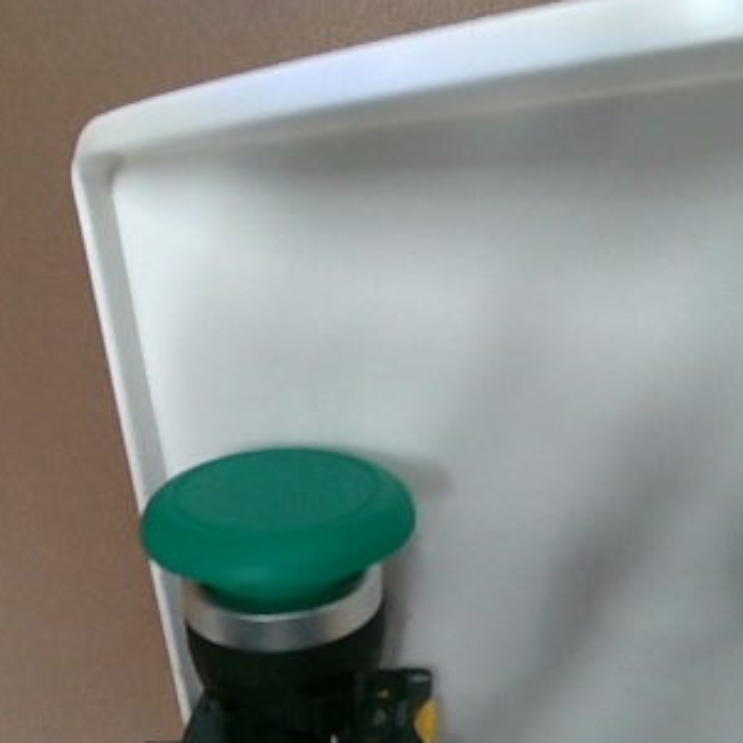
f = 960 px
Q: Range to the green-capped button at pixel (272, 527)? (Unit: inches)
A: 5.0 in
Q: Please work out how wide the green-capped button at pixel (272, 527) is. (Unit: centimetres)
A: 3.6 cm
